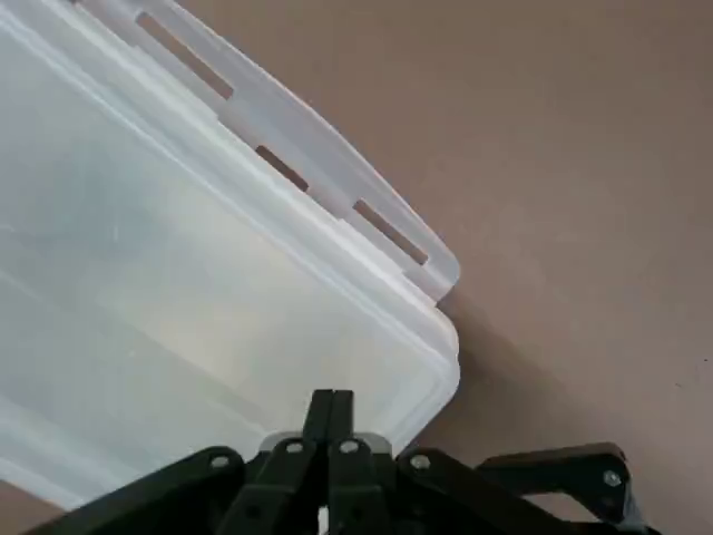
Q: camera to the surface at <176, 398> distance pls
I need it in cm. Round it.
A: 28 centimetres
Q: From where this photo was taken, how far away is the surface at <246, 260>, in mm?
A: 256 millimetres
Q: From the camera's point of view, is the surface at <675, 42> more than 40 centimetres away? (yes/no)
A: No
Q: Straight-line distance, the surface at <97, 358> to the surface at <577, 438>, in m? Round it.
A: 0.36 metres
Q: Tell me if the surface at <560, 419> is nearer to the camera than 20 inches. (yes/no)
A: Yes
